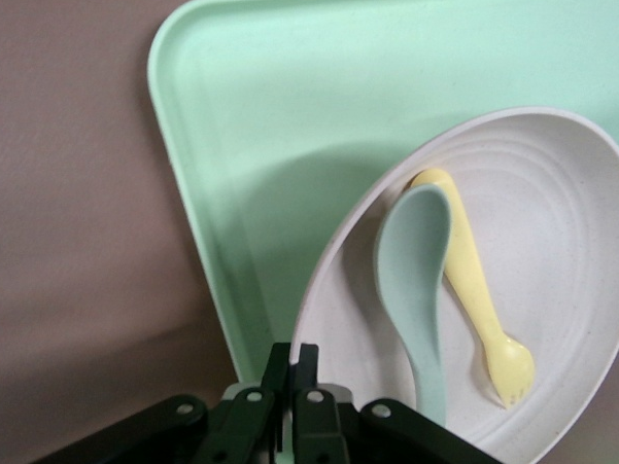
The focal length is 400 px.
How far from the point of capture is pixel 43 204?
164mm

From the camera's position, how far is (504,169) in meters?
0.170

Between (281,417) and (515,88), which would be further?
(515,88)

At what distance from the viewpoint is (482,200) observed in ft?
0.574

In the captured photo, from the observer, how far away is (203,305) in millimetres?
198

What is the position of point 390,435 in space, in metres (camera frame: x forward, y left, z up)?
(0.100, -0.021, -0.052)

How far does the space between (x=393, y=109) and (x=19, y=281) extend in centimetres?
19.5

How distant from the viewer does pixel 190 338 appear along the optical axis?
0.651ft

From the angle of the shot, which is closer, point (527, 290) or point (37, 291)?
point (37, 291)

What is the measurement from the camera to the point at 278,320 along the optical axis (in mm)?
213

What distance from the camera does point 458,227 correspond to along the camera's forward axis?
168 mm

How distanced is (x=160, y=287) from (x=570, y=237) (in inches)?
7.81

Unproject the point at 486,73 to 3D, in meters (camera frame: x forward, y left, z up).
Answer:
(0.241, -0.109, 0.097)

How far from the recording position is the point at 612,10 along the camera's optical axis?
0.277 meters

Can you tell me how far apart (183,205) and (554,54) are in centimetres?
25.8

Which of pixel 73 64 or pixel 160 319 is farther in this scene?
pixel 160 319

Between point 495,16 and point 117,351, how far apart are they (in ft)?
0.914

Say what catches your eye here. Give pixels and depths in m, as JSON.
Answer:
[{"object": "plate", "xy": [563, 217], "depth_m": 0.186}, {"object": "fork", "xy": [479, 299], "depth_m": 0.182}, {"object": "tray", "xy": [296, 114], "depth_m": 0.197}]
